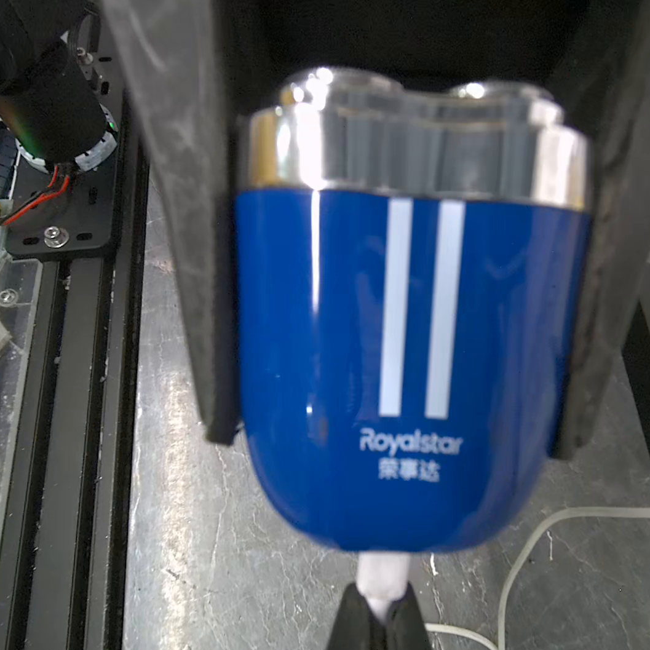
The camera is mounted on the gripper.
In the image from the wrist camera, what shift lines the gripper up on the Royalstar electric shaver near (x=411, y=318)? Approximately 0 centimetres right and 7 centimetres up.
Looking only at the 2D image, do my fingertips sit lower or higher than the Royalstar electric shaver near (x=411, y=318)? The fingertips are lower in the 2D image.
